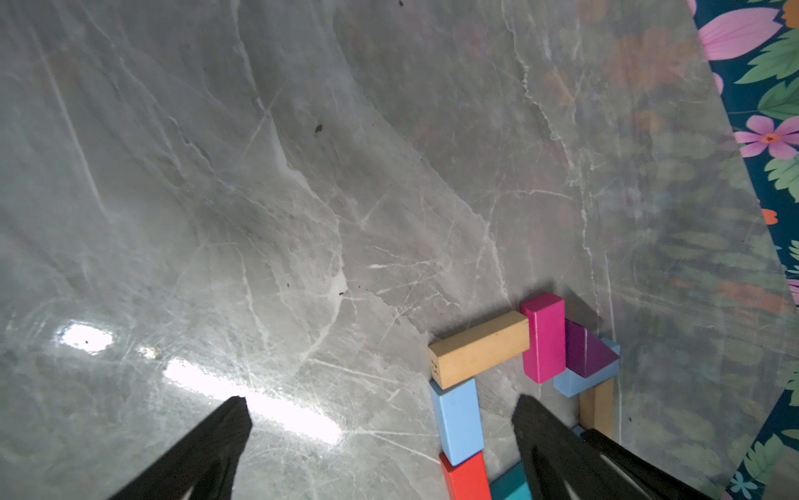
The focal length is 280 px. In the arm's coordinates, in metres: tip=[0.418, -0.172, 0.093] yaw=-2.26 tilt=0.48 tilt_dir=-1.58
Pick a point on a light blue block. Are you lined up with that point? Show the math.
Light blue block: pixel (456, 405)
Spot straight below the gripper: (339, 320)
Gap right in the image ≈ 0.075 m
Gap up in the image ≈ -0.065 m
Image right, in the arm's axes = (cos(yaw), sin(yaw)) = (cos(-2.26), sin(-2.26)) = (-0.636, -0.772)
Image up, in the arm's axes = (-sin(yaw), cos(yaw)) = (0.772, -0.636)
Move = gap right × image right + gap up × image up = 0.075 × (-0.636, -0.772) + (-0.065) × (0.772, -0.636) = (-0.098, -0.017) m
New position = tip + move = (0.418, -0.172) + (-0.098, -0.017) = (0.320, -0.189) m
Distance to move = √((-0.098)² + (-0.017)²) = 0.099 m
Lined up (within 0.02 m)? 0.099 ≥ 0.02, so no
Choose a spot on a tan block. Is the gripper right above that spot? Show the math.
Tan block: pixel (475, 349)
Spot straight below the gripper: (339, 320)
Gap right in the image ≈ 0.088 m
Gap up in the image ≈ -0.028 m
Image right, in the arm's axes = (cos(yaw), sin(yaw)) = (cos(-2.26), sin(-2.26)) = (-0.636, -0.772)
Image up, in the arm's axes = (-sin(yaw), cos(yaw)) = (0.772, -0.636)
Move = gap right × image right + gap up × image up = 0.088 × (-0.636, -0.772) + (-0.028) × (0.772, -0.636) = (-0.078, -0.050) m
New position = tip + move = (0.418, -0.172) + (-0.078, -0.050) = (0.340, -0.222) m
Distance to move = √((-0.078)² + (-0.050)²) = 0.093 m
Lined up (within 0.02 m)? 0.093 ≥ 0.02, so no
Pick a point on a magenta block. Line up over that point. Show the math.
Magenta block: pixel (545, 309)
Spot straight below the gripper: (339, 320)
Gap right in the image ≈ 0.149 m
Gap up in the image ≈ -0.009 m (as if seen from straight overhead; perspective puts the point's pixel above the landing spot)
Image right, in the arm's axes = (cos(yaw), sin(yaw)) = (cos(-2.26), sin(-2.26)) = (-0.636, -0.772)
Image up, in the arm's axes = (-sin(yaw), cos(yaw)) = (0.772, -0.636)
Move = gap right × image right + gap up × image up = 0.149 × (-0.636, -0.772) + (-0.009) × (0.772, -0.636) = (-0.102, -0.109) m
New position = tip + move = (0.418, -0.172) + (-0.102, -0.109) = (0.316, -0.281) m
Distance to move = √((-0.102)² + (-0.109)²) = 0.149 m
Lined up before moving (within 0.02 m)? 0.149 ≥ 0.02, so no
